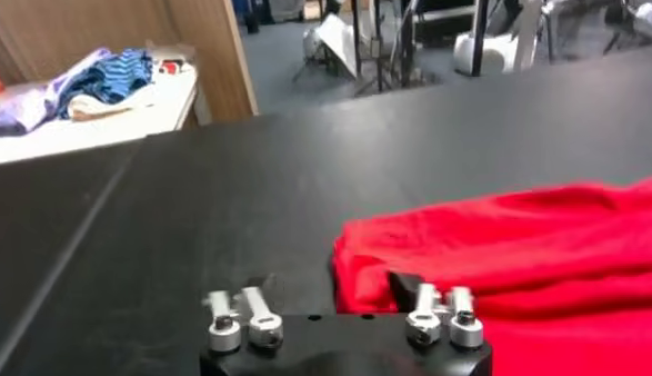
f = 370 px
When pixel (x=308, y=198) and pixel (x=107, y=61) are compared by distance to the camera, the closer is pixel (x=308, y=198).
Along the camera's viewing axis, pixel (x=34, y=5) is 105.4 centimeters out.
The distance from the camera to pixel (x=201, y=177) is 45.5 centimeters.
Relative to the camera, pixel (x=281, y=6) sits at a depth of 573.6 centimeters.
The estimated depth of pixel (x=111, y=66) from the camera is 75.9 centimeters.
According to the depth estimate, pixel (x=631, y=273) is 26.5 centimeters from the camera.
